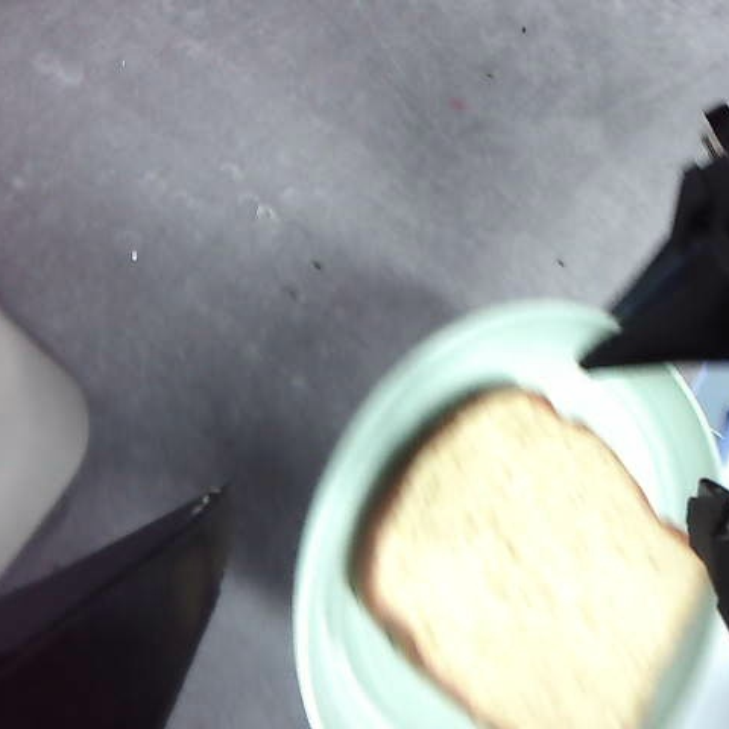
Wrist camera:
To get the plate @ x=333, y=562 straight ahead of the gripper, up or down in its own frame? down
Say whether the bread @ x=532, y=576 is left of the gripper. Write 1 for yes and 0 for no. 0
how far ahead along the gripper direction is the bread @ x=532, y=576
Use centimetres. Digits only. 7.0
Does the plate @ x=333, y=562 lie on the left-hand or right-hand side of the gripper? left
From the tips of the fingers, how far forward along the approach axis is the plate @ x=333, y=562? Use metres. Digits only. 0.062
